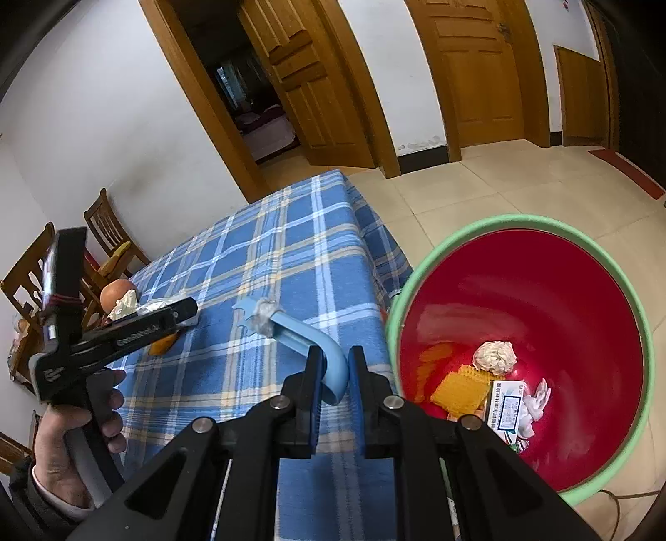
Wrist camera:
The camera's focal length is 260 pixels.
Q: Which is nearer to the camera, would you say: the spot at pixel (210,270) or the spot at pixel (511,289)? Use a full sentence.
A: Between the spot at pixel (511,289) and the spot at pixel (210,270), the nearer to the camera turns out to be the spot at pixel (511,289).
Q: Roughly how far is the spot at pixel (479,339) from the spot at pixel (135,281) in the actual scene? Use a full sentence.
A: The distance separating the spot at pixel (479,339) and the spot at pixel (135,281) is roughly 65.5 centimetres.
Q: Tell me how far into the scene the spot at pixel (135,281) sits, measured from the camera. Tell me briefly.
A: The depth of the spot at pixel (135,281) is 43.2 centimetres.
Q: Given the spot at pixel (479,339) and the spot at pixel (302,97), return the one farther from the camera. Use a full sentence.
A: Ranking the spot at pixel (479,339) and the spot at pixel (302,97) by depth, the farther comes out as the spot at pixel (302,97).
